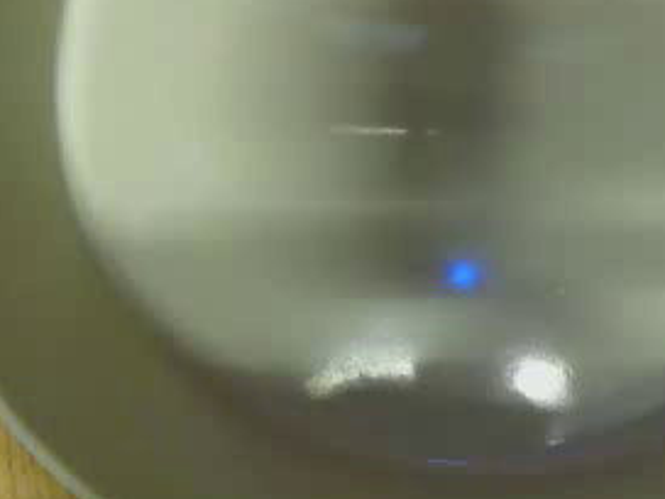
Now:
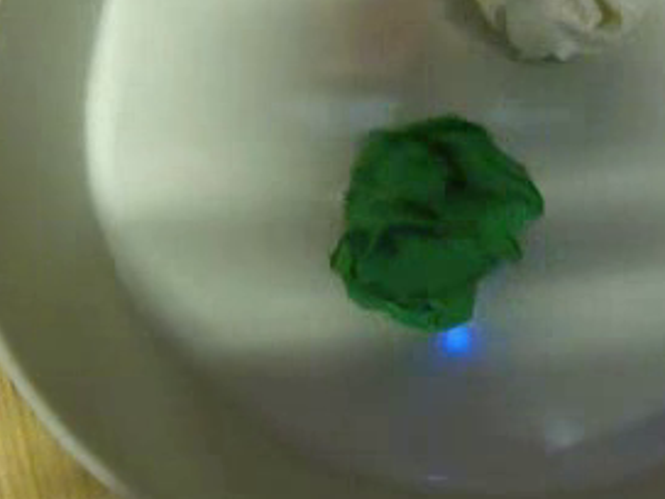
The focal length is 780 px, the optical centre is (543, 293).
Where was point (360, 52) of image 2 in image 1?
out of view
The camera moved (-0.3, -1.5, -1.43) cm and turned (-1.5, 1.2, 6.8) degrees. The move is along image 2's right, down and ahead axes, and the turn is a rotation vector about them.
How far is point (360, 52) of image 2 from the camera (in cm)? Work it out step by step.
In image 1: out of view, so can't triangulate
Estimated depth ≈ 16.9 cm
